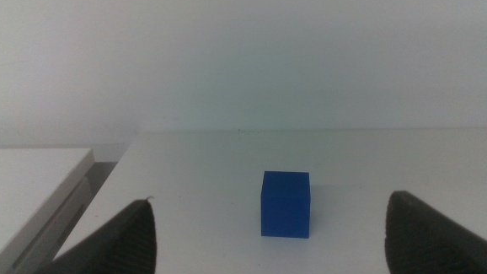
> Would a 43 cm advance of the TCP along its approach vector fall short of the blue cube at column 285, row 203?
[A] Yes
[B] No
B
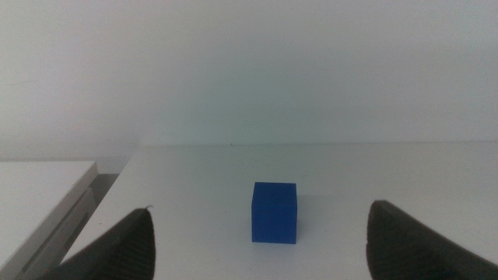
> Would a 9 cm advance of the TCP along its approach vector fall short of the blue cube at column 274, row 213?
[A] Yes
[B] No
A
